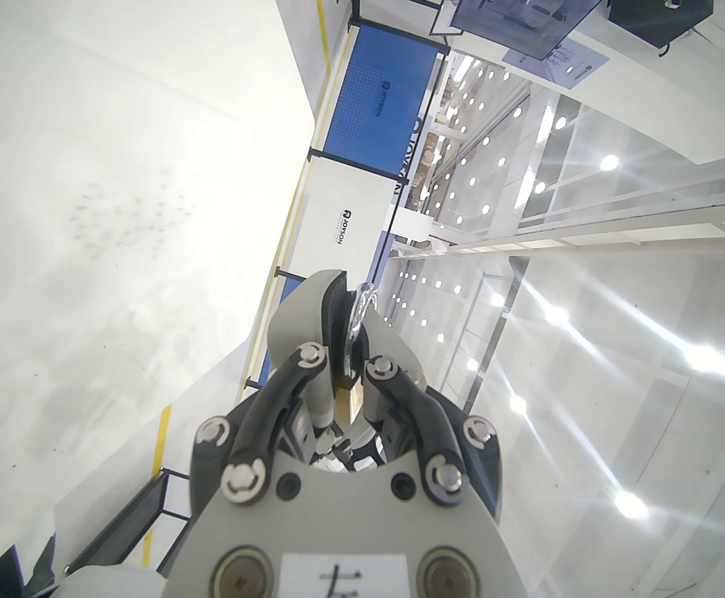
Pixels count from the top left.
> How far away from the viewer does the point at 531,564 sit (m)? Format: JSON
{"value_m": 5.68}
> what depth is the point at 259,245 at
Answer in m. Format: JSON
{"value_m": 0.58}
> The point at 564,133 is how far from the camera (m)? Format: JSON
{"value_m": 6.05}
> what is distance of the point at 418,78 to the camera
Answer in m. Format: JSON
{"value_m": 2.83}
> Could you estimate how far the point at 351,235 is from the camera (m)? Format: JSON
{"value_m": 3.24}
